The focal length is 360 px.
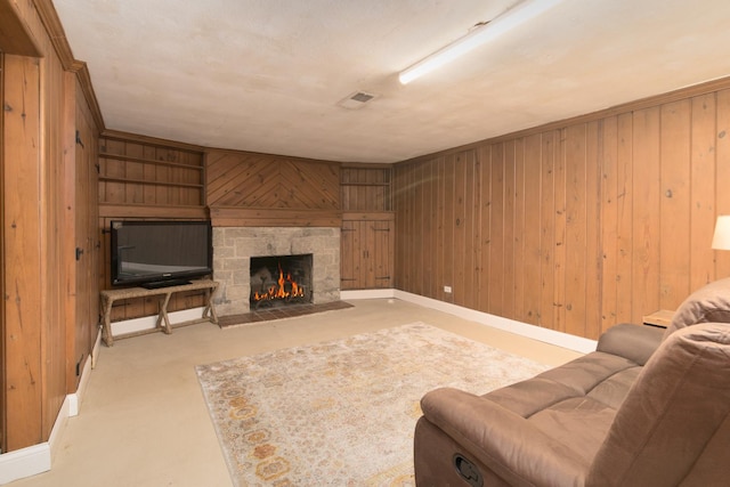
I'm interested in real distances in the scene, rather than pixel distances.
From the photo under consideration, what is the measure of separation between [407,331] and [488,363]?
3.78ft

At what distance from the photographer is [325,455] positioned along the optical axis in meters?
1.96

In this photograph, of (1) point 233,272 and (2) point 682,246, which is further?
(1) point 233,272

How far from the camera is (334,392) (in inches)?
105

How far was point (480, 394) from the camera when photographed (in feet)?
8.73

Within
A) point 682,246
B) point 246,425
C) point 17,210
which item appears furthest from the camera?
point 682,246

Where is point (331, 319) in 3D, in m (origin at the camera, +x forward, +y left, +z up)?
(4.77, 0.45, -1.02)

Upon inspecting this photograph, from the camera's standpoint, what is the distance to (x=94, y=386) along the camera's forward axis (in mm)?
2818

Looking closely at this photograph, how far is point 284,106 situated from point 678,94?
3.25 m

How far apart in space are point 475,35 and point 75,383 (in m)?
3.36

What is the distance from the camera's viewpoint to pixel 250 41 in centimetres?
211

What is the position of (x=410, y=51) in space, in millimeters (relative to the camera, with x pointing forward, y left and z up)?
(2223, -280, 1190)

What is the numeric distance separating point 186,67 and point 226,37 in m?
0.59

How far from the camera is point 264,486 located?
5.67 feet

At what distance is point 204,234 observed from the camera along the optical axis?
4.70 meters

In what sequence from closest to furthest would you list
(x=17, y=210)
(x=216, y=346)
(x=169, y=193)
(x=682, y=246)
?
(x=17, y=210)
(x=682, y=246)
(x=216, y=346)
(x=169, y=193)

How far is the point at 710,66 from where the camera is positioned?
243cm

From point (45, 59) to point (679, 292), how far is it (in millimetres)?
4618

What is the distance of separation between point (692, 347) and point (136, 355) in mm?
4111

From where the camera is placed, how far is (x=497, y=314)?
4.47m

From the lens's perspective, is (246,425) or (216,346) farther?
(216,346)

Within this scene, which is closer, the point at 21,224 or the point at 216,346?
the point at 21,224

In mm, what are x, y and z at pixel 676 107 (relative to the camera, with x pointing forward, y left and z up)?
(2941, -2564, 1116)
